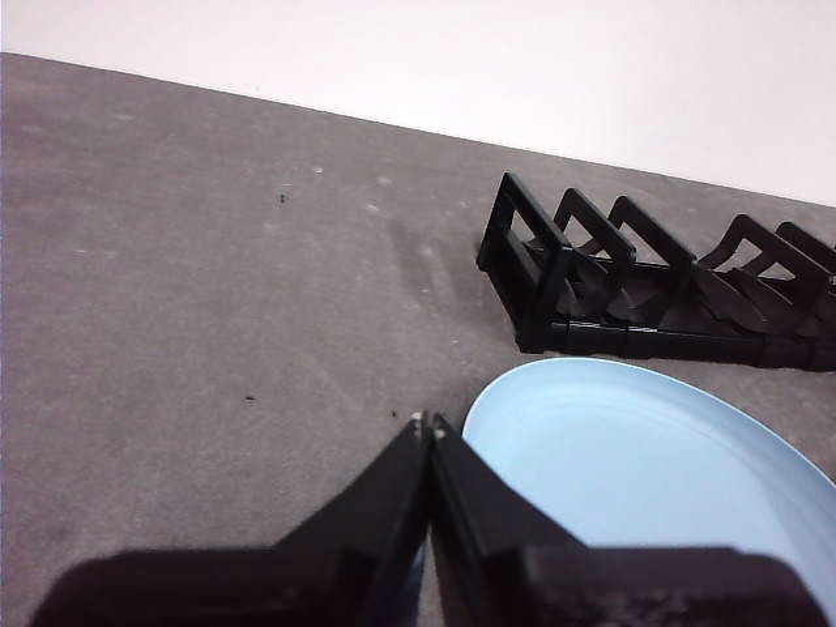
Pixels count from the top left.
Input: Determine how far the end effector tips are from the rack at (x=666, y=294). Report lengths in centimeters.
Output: 31.8 cm
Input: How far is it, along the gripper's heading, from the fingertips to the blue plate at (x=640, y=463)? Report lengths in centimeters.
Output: 15.8 cm
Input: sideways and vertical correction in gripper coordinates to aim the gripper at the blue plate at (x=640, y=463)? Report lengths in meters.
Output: Right by 0.115 m, down by 0.116 m
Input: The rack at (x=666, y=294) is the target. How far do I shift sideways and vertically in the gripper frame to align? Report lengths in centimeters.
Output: Right by 16.2 cm, down by 5.7 cm
